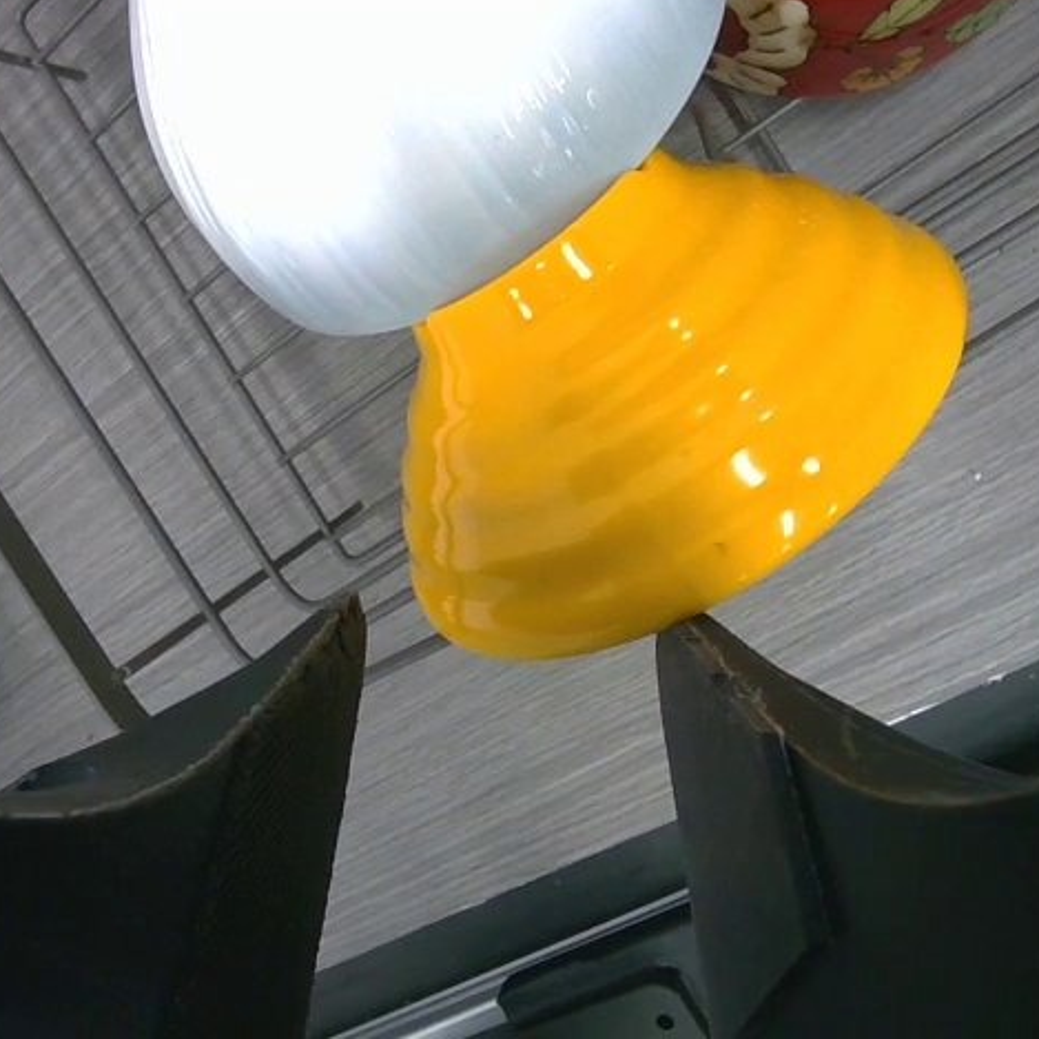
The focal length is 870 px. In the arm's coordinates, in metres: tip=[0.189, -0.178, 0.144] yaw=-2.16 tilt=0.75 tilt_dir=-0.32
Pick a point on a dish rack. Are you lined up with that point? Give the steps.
Dish rack: pixel (337, 539)
Where the gripper would land if lowered vertically: (518, 618)
Offset right in the picture ~ -0.100 m
Offset up in the picture ~ -0.015 m (measured in the arm's xy plane; from this camera angle, the point appears above the landing spot)
Picture right, in the arm's axes = (cos(yaw), sin(yaw)) = (cos(-2.16), sin(-2.16)) = (-0.556, -0.831)
Picture up, in the arm's axes = (-sin(yaw), cos(yaw)) = (0.831, -0.556)
Move = offset right * picture right + offset up * picture up = -0.100 * (-0.556, -0.831) + (-0.015) * (0.831, -0.556) = (0.043, 0.091) m
Target = tip + move = (0.189, -0.178) + (0.043, 0.091) = (0.232, -0.087) m
Length of the move = sqrt(0.043**2 + 0.091**2) = 0.101 m
Lined up (within 0.02 m)? 0.101 >= 0.02, so no
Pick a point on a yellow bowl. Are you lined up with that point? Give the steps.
Yellow bowl: pixel (665, 402)
Where the gripper would land if lowered vertically: (518, 618)
Offset right in the picture ~ 0.025 m
Offset up in the picture ~ 0.037 m
Picture right, in the arm's axes = (cos(yaw), sin(yaw)) = (cos(-2.16), sin(-2.16)) = (-0.556, -0.831)
Picture up, in the arm's axes = (-sin(yaw), cos(yaw)) = (0.831, -0.556)
Move = offset right * picture right + offset up * picture up = 0.025 * (-0.556, -0.831) + 0.037 * (0.831, -0.556) = (0.017, -0.041) m
Target = tip + move = (0.189, -0.178) + (0.017, -0.041) = (0.206, -0.219) m
Length of the move = sqrt(0.017**2 + (-0.041)**2) = 0.044 m
Lined up (within 0.02 m)? 0.044 >= 0.02, so no
